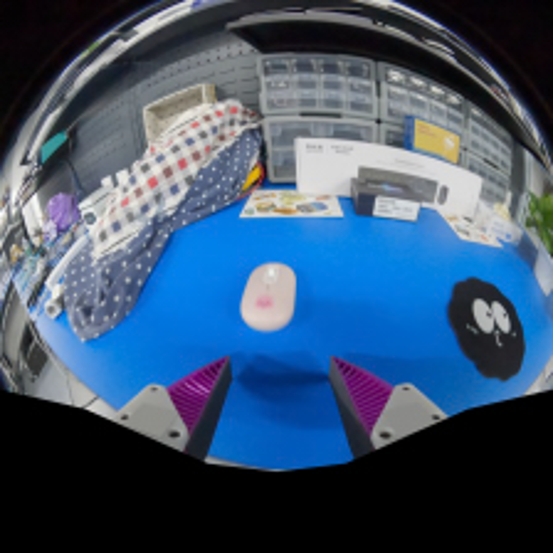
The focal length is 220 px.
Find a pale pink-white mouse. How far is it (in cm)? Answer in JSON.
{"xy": [267, 292], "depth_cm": 23.6}
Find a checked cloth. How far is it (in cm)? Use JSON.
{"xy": [149, 211], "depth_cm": 36.3}
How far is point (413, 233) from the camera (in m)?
0.360
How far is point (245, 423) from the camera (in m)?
0.161
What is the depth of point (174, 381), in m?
0.192
